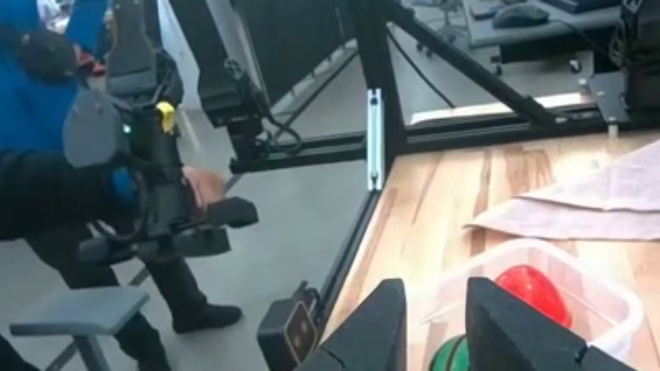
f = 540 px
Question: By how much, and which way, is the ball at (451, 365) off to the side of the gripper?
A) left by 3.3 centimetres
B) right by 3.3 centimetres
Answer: B

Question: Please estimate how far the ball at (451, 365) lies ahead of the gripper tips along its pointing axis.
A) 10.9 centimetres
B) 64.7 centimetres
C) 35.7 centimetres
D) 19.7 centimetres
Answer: D

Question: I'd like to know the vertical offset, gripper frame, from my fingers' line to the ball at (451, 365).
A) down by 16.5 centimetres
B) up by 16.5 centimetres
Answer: A

